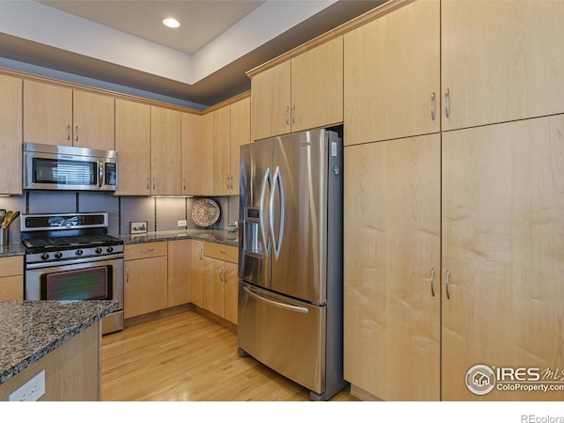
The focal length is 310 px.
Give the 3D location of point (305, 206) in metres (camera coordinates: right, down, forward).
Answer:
(0.15, -0.03, 2.07)

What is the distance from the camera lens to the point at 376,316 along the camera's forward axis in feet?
6.31

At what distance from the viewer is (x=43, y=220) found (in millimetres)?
3135

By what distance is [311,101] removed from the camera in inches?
87.8

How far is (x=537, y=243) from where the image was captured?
136cm

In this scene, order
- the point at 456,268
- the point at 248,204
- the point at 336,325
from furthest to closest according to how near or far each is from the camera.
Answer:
the point at 248,204
the point at 336,325
the point at 456,268

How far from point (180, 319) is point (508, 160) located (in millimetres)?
3364

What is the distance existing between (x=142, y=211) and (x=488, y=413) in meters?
3.74

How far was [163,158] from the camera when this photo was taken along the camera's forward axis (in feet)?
12.2

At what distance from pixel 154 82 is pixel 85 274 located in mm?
2248

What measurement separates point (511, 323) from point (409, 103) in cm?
121

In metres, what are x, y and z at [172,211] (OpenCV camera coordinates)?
(-1.46, -0.01, 4.13)

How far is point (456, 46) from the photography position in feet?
5.14

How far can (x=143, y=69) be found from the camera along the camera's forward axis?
330cm

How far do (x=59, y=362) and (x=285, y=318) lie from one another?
1.44 m

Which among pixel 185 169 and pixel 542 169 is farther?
pixel 185 169

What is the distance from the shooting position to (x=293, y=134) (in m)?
2.14

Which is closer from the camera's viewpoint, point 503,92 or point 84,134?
point 503,92

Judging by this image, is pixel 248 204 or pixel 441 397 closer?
pixel 441 397

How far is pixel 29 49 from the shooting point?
9.29 ft

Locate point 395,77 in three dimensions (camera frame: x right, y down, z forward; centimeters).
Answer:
(65, -77, 180)

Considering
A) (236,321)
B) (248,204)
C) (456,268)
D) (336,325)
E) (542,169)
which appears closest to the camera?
(542,169)

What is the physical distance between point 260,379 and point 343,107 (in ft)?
6.69
